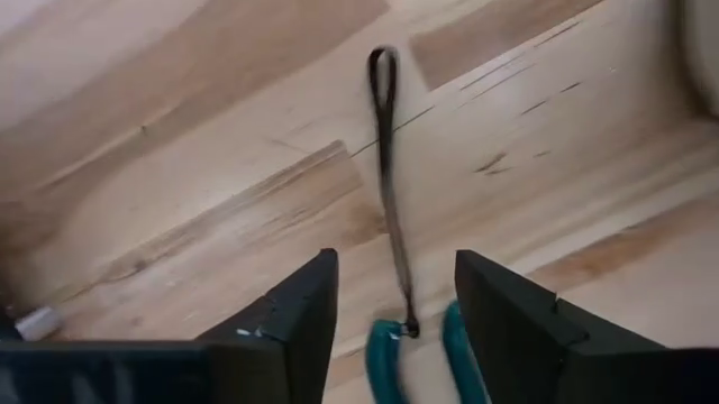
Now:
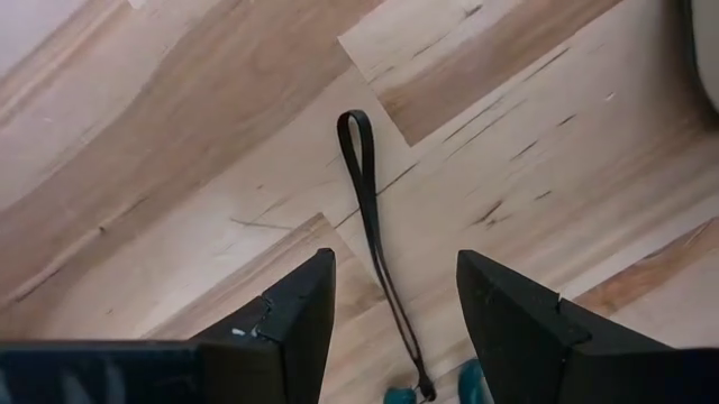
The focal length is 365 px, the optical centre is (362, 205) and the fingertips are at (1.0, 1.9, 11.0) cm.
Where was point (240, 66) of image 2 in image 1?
out of view
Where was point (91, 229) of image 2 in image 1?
[135, 126]
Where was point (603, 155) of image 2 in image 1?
[601, 124]
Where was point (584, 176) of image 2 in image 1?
[581, 142]
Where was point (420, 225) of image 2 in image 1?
[429, 165]
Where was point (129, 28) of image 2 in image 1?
out of view
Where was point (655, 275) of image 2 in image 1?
[636, 247]
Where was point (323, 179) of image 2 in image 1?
[348, 109]
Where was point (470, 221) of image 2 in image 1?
[472, 168]
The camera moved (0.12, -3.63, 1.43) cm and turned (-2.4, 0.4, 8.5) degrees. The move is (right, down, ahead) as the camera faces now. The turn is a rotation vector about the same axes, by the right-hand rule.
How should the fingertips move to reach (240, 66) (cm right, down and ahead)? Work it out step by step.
Match in image 1: out of view, so can't triangulate
Depth by eye ≈ 13.1 cm
Right of the camera = (x − centre x) × depth / focal length = (240 − 362) × 13.1 / 365 = -4.4 cm
Down from the camera = (y − centre y) × depth / focal length = (66 − 205) × 13.1 / 365 = -5.0 cm
Offset = (right, down, depth) − fingertips = (-4.4, -5.0, 13.1) − (1.0, 1.9, 11.0) = (-5.4, -6.9, 2.1) cm
Is that point where the fingertips would close? no
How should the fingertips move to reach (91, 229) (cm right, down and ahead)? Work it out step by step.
Match in image 1: (135, 126)
Lens distortion: small
Without the rotation = (135, 126) rotated by (2.4, -0.4, -8.5) degrees = (119, 145)
Disparity in y = 145 − 229 = -84 px
Pixels from centre = 145 − 205 = -60 px
Depth = (focal length × move down − pixels from centre × move ahead) / disparity = (365 × (-3.63) − (-60) × 1.43) / (-84) = (-1324.95 − (-85.8)) / (-84) = -1239.15 / (-84) = 14.8 cm
Right of the camera ≈ -11.2 cm
Down from the camera ≈ 1.0 cm
Offset = (right, down, depth) − fingertips = (-11.2, 1.0, 14.8) − (1.0, 1.9, 11.0) = (-12.2, -0.9, 3.8) cm
Is that point where the fingertips would close? no
